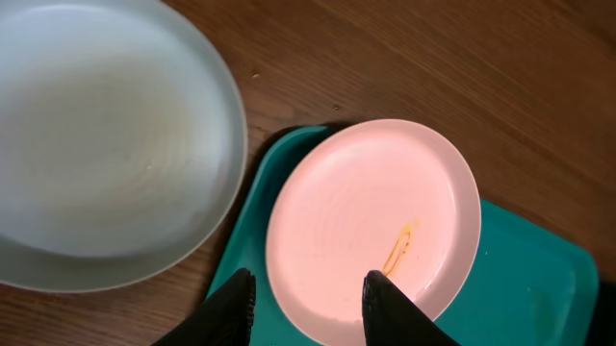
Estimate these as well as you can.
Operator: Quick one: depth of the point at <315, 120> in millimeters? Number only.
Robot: 255
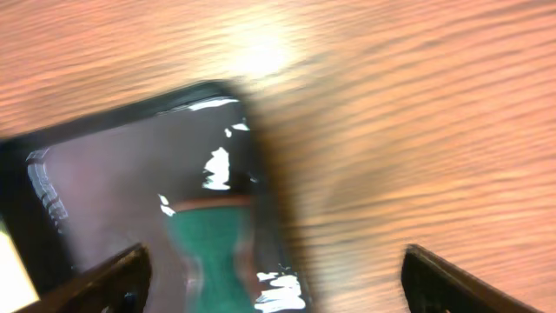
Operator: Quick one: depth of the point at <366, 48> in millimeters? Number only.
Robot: 205
